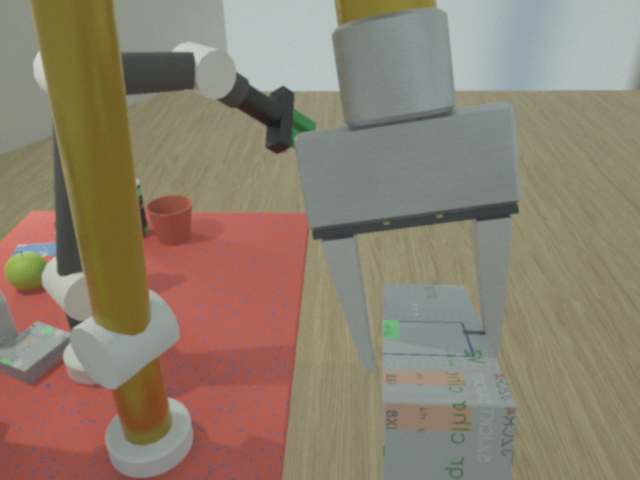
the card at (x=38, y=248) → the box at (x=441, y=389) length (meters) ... 1.059
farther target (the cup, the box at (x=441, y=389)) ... cup
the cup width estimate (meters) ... 0.075
